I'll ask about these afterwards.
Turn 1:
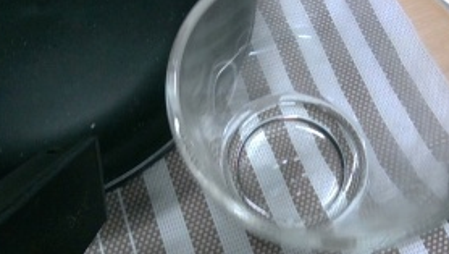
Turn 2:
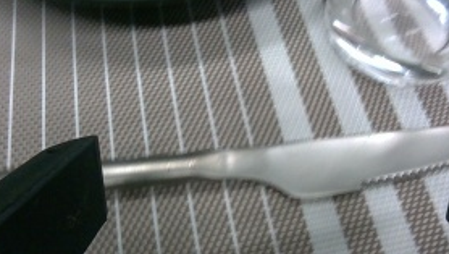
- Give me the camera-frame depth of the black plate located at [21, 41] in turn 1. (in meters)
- approx. 0.179 metres
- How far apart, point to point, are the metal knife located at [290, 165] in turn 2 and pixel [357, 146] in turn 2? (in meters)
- approx. 0.026 metres
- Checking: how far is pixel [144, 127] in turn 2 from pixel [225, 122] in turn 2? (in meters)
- approx. 0.031 metres
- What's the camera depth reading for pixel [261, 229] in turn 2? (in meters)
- approx. 0.118 metres
